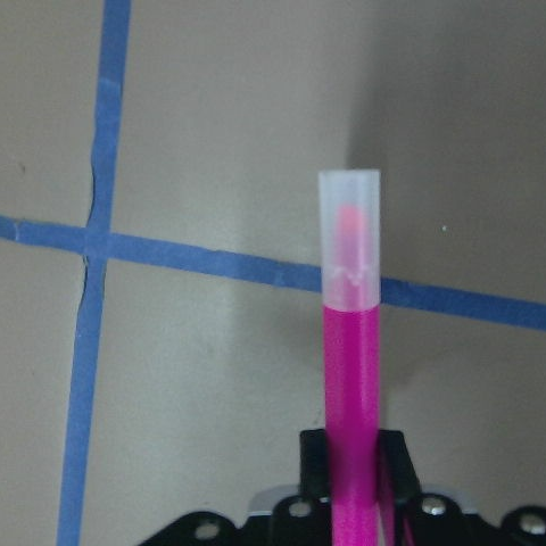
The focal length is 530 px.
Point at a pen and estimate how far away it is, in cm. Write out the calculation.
Location: (348, 192)
Endpoints: (324, 358), (378, 358)
Apparent size = 378 - 324 = 54 px
Real size ≈ 1.5 cm
Distance from the camera = focal length · real size / apparent size = 530 · 1.5 / 54 = 14.7 cm
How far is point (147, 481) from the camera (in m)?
0.22
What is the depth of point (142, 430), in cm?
21.4
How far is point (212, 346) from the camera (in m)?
0.21
